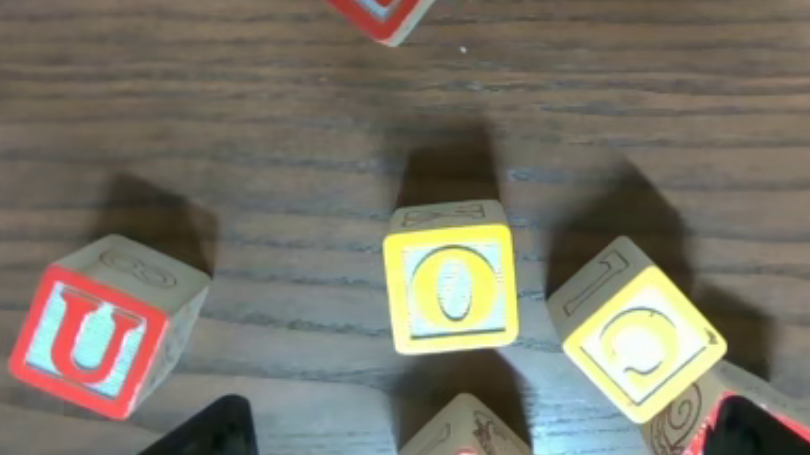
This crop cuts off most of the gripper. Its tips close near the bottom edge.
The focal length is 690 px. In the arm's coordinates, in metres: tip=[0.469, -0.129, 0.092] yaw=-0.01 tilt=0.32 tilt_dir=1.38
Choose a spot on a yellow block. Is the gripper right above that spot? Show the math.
Yellow block: pixel (445, 245)
Spot straight below the gripper: (457, 298)
Offset right in the image ≈ -0.003 m
Offset up in the image ≈ 0.012 m
Image right, in the arm's axes = (cos(yaw), sin(yaw)) = (cos(-0.01), sin(-0.01)) = (1.000, -0.010)
Image up, in the arm's axes = (-sin(yaw), cos(yaw)) = (0.010, 1.000)
Move = offset right × image right + offset up × image up = -0.003 × (1.000, -0.010) + 0.012 × (0.010, 1.000) = (-0.003, 0.012) m
Target = tip + move = (0.469, -0.129) + (-0.003, 0.012) = (0.466, -0.117) m
Length of the move = √((-0.003)² + 0.012²) = 0.012 m
Lined up (within 0.02 m)? 0.012 < 0.02, so yes
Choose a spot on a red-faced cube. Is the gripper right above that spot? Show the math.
Red-faced cube: pixel (120, 298)
Spot straight below the gripper: (457, 298)
Offset right in the image ≈ -0.077 m
Offset up in the image ≈ -0.001 m
Image right, in the arm's axes = (cos(yaw), sin(yaw)) = (cos(-0.01), sin(-0.01)) = (1.000, -0.010)
Image up, in the arm's axes = (-sin(yaw), cos(yaw)) = (0.010, 1.000)
Move = offset right × image right + offset up × image up = -0.077 × (1.000, -0.010) + (-0.001) × (0.010, 1.000) = (-0.077, 0.000) m
Target = tip + move = (0.469, -0.129) + (-0.077, 0.000) = (0.392, -0.129) m
Length of the move = √((-0.077)² + 0.000²) = 0.077 m
Lined up (within 0.02 m)? 0.077 ≥ 0.02, so no
